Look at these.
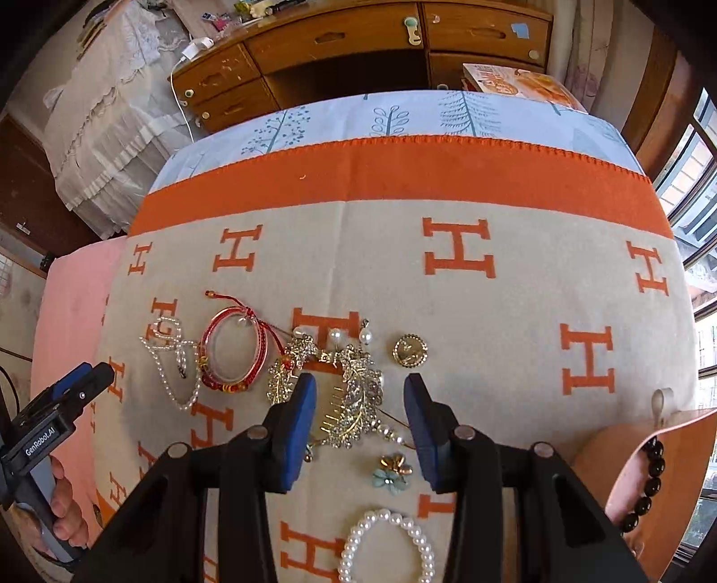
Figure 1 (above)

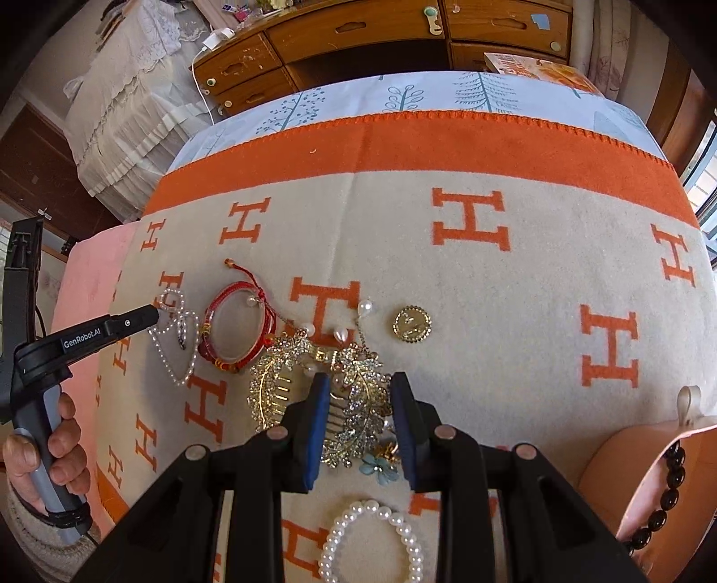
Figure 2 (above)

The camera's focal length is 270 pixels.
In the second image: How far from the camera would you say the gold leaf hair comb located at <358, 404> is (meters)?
0.13
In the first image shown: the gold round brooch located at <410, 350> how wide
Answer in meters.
0.02
